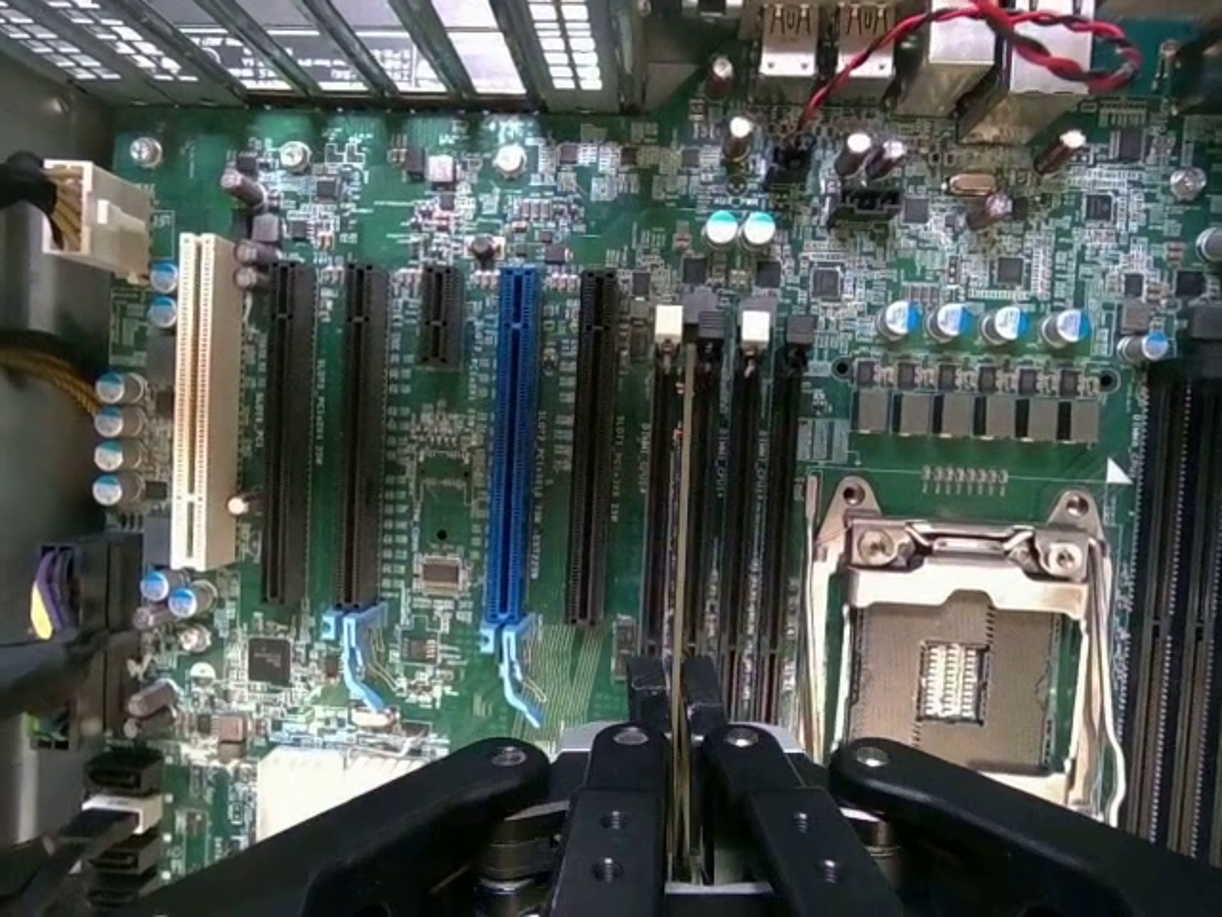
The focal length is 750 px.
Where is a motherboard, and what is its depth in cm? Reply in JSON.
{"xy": [442, 480], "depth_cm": 20.1}
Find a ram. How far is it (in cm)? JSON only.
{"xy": [673, 554], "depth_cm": 19.4}
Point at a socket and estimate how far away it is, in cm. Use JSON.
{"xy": [955, 660], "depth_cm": 19.2}
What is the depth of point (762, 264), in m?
0.193
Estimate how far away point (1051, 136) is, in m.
0.187
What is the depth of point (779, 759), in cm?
10.7
